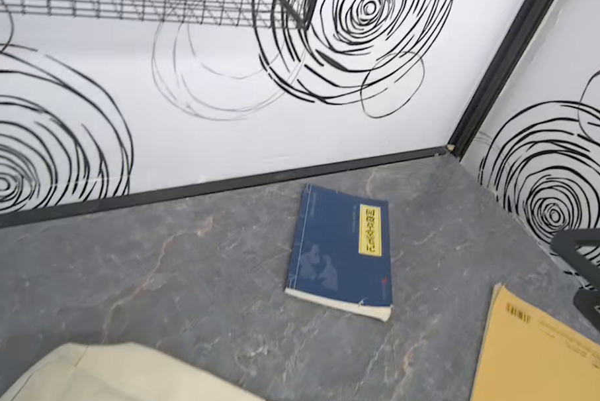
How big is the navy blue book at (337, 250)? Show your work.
Actual span ≈ 12.8 cm
Edges: (293, 242), (390, 260)
Apparent span = √((390 − 293)² + (260 − 242)²) = 99 px
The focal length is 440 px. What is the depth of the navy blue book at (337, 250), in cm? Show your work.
Distance = focal length × actual span / apparent span = 440 × 12.8 / 99 = 56.9 cm
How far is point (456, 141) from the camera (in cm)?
88.2
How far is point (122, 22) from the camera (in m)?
0.482
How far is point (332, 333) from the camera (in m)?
0.511
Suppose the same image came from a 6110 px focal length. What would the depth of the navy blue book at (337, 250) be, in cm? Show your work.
Distance = focal length × actual span / apparent span = 6110 × 12.8 / 99 = 790.0 cm
